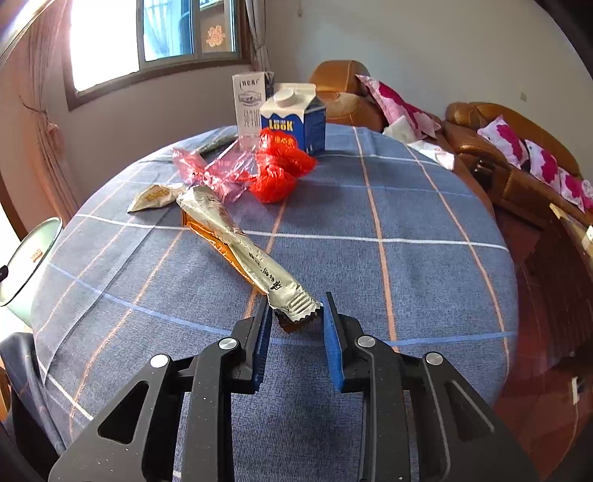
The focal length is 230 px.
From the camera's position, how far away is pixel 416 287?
0.140m

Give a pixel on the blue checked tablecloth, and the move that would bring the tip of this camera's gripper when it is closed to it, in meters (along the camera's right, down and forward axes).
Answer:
(408, 267), offset (0.084, -0.019, 0.025)

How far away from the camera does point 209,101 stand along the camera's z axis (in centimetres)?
156.1

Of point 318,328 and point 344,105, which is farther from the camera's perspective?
point 344,105

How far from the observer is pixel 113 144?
943mm

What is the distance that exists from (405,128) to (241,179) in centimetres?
118.5

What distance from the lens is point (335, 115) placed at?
0.950 meters

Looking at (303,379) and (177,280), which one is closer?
(303,379)

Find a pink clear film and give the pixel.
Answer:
(211, 170)

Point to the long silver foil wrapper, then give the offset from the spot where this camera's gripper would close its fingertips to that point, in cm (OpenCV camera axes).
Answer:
[245,252], offset (-3.0, -3.1, 0.8)

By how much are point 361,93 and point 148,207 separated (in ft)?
4.339

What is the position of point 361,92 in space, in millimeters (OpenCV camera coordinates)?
(397, -881, 1083)

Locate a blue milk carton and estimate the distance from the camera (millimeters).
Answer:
[293,118], 267 millimeters

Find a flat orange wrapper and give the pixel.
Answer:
[219,246]

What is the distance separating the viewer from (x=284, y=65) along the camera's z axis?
193.6 cm

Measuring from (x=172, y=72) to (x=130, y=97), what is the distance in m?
0.402

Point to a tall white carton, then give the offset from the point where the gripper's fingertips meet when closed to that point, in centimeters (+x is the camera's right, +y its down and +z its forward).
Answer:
(250, 105), offset (-6.6, -24.3, 16.7)

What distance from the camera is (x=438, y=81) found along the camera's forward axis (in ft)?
4.960

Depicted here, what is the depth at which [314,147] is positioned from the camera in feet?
1.013

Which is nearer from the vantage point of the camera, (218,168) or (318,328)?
(318,328)

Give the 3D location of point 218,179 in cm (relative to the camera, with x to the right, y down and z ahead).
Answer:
(-7.7, -6.5, 21.9)

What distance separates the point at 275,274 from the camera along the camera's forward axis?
0.407 feet

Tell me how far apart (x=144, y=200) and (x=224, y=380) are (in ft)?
0.795
